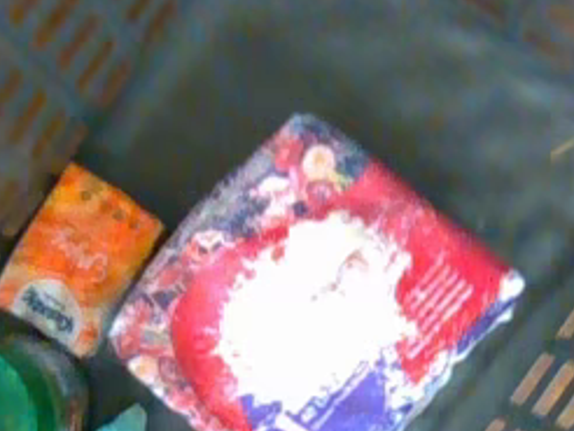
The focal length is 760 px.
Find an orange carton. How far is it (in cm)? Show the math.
Position in the image: (82, 250)
Edge pixels: (37, 328), (119, 192)
Apparent span = sqrt((119 - 37)**2 + (328 - 192)**2) = 159 px
Real span ~ 7.3 cm
Depth = focal length * real span / apparent span = 760 * 7.3 / 159 = 34.9 cm
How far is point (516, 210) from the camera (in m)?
0.364
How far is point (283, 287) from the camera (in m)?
0.311
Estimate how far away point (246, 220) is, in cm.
31.6
